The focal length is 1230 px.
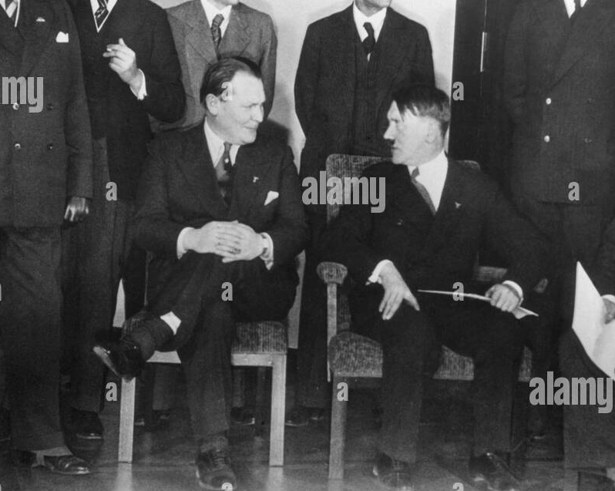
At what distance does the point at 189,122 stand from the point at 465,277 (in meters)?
0.99

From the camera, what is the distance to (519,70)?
3.95 meters

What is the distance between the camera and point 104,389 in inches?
154

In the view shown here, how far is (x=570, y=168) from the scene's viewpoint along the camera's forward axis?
3888 mm

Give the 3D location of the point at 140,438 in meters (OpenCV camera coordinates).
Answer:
(-0.53, 0.61, 3.91)

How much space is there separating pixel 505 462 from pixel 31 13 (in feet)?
6.27

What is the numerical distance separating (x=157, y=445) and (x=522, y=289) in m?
1.23

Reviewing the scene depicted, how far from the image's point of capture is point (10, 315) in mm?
3616

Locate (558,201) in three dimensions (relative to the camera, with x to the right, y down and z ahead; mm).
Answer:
(799, -140, 3904)

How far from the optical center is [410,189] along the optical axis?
3810 millimetres

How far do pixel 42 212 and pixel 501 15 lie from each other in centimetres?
155

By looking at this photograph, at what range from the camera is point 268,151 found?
3.82m

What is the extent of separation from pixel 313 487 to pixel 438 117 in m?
1.19

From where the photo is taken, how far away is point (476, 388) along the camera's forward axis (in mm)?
3659

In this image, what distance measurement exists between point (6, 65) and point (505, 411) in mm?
1762

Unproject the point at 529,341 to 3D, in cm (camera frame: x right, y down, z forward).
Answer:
(67, 29, 372)

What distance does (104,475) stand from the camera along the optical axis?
358cm

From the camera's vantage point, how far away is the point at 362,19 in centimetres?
396
